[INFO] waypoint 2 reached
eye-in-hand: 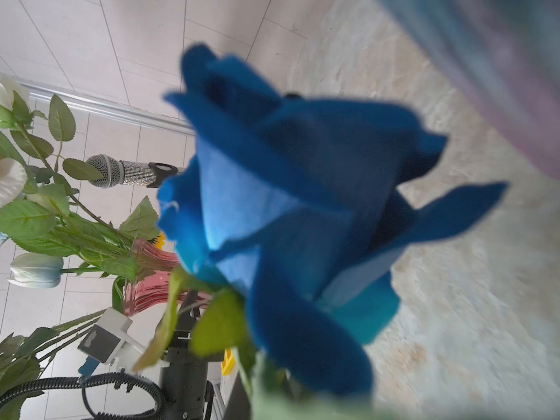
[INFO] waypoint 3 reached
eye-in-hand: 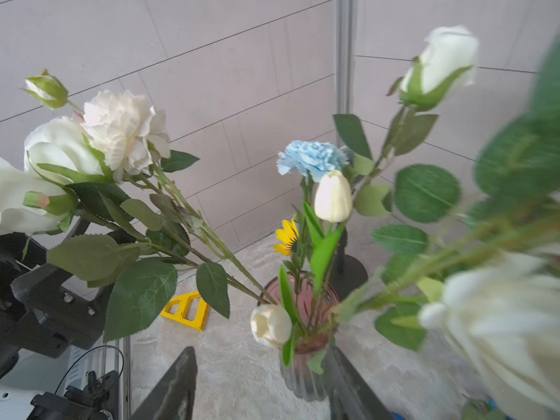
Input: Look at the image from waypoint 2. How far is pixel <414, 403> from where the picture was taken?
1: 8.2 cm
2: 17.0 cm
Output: 2
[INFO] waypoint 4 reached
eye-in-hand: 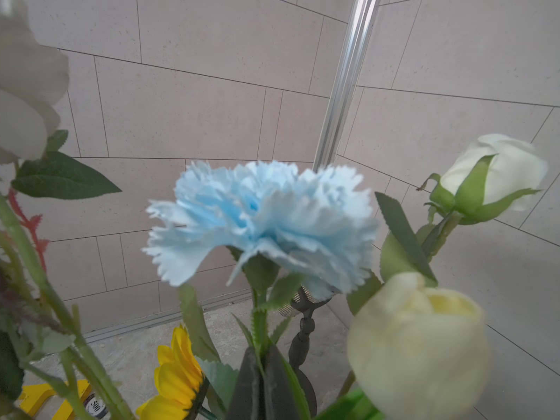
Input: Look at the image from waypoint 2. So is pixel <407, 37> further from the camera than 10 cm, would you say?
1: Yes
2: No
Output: 1
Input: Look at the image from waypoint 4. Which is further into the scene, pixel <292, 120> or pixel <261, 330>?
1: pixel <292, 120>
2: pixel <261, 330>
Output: 1
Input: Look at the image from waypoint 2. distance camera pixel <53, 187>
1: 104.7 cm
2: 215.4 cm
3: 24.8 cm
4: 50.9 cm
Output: 3
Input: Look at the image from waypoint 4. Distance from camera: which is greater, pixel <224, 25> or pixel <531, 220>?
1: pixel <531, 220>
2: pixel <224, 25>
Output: 2
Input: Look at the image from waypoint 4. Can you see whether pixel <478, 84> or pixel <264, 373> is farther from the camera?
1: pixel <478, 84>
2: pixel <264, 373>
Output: 1
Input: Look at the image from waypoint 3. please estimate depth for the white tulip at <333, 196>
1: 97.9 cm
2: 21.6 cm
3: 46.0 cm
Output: 2
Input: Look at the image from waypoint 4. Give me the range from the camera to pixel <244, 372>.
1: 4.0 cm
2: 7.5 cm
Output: 2
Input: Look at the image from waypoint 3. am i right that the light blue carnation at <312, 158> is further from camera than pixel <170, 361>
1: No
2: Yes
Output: 1
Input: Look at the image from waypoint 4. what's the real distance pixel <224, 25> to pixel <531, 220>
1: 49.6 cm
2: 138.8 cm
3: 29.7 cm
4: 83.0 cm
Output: 1
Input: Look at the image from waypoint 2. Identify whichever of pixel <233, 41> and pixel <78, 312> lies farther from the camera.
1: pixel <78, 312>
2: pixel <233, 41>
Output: 1
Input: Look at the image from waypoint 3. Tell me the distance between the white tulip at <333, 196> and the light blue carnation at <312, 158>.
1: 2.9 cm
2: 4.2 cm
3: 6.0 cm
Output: 2
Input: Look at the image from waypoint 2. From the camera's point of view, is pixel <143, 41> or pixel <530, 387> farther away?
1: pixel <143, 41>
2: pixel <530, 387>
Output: 1
